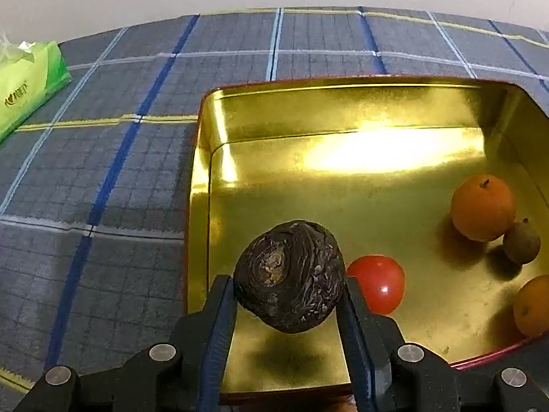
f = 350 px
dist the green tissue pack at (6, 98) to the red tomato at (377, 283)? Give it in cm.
Roughly 35.4 cm.
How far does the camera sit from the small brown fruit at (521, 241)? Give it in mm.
Roughly 170 mm.
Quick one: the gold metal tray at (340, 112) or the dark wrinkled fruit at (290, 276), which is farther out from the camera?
The gold metal tray.
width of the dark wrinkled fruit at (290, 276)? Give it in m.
Roughly 0.036 m.
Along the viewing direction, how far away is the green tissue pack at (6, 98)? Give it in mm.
Roughly 255 mm.
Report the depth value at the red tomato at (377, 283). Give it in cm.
Roughly 15.4 cm.
